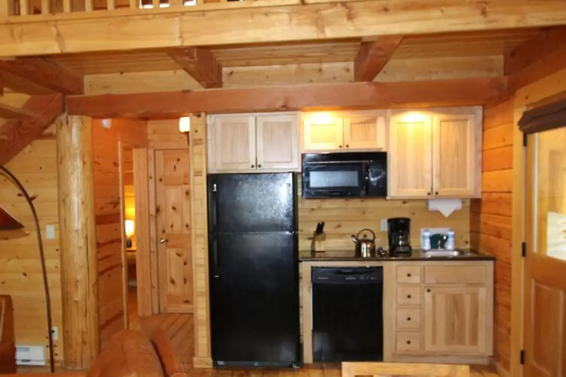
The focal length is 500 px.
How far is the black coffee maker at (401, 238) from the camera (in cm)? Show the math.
Edges: (398, 217), (400, 256)
Actual span ≈ 33.7 cm
Apparent span = √((400 − 398)² + (256 − 217)²) = 39 px
Depth = focal length × actual span / apparent span = 500 × 33.7 / 39 = 432.1 cm
